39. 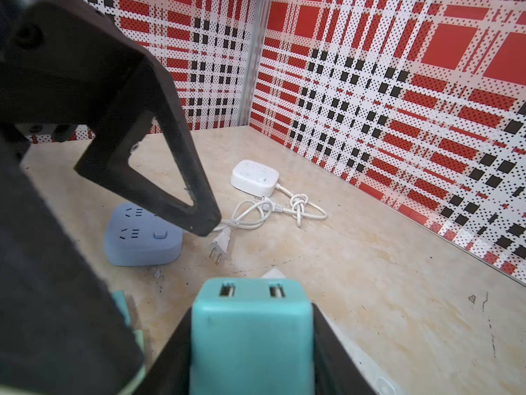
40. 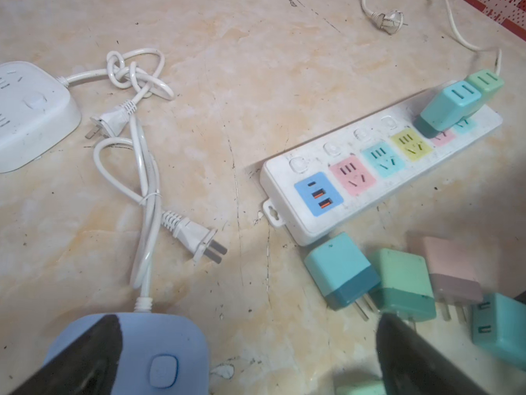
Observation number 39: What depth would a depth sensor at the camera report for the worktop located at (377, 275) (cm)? 41 centimeters
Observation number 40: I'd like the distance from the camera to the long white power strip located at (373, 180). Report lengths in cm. 25 centimeters
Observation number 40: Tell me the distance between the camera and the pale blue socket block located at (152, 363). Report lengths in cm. 16 centimeters
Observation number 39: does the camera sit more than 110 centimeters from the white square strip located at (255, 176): no
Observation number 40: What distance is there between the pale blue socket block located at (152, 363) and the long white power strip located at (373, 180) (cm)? 22 centimeters
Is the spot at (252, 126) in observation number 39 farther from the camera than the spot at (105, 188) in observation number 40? yes
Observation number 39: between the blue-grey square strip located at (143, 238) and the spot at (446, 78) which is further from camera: the spot at (446, 78)
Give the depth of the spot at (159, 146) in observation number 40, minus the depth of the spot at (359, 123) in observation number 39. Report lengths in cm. -40 centimeters
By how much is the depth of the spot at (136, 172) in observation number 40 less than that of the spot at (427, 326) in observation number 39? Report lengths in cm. 10 centimeters
